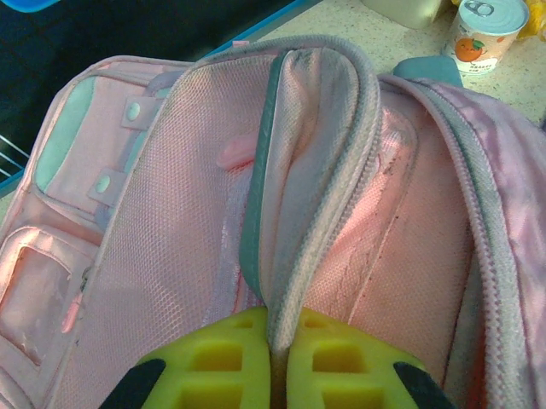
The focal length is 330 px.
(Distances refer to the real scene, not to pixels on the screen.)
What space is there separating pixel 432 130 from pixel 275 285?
70 millimetres

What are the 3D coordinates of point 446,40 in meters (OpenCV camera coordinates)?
(0.227, -0.214, 0.430)

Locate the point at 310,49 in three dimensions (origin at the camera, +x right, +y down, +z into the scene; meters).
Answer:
(0.012, -0.050, 0.106)

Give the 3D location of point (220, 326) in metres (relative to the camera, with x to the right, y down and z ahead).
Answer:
(-0.012, 0.028, 0.077)

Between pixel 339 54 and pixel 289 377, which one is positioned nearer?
pixel 289 377

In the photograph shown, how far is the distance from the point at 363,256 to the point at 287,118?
0.159 feet

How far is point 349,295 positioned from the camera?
0.332 feet

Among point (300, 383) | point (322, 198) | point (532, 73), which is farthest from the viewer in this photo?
point (532, 73)

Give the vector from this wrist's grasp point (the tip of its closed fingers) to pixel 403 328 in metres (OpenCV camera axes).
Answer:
(0.037, 0.002, 0.003)

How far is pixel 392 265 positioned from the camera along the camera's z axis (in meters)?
0.102

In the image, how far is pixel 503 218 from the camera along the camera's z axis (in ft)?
0.257

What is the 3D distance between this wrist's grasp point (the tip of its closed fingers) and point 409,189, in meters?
0.059

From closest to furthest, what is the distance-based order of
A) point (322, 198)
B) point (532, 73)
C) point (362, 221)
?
point (322, 198)
point (362, 221)
point (532, 73)

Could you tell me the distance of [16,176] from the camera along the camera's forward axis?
0.445m

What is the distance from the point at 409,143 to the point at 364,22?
0.462 metres

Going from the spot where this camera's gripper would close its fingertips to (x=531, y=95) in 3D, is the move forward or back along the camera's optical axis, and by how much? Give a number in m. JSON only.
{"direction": "forward", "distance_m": 0.311}

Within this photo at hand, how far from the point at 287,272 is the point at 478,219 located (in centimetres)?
4.7

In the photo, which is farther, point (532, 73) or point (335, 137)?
point (532, 73)

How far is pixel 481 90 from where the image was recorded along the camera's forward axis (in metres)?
0.414

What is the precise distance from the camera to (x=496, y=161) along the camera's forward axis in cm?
8.5

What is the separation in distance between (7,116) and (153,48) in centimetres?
20.2

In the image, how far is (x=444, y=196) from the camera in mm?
99

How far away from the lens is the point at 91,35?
0.400 metres

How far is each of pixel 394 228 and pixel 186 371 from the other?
74 millimetres

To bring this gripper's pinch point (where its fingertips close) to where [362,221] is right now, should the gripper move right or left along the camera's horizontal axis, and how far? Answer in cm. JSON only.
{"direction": "right", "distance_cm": 2.6}

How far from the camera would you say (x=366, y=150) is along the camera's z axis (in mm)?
79

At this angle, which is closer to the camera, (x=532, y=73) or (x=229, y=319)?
(x=229, y=319)
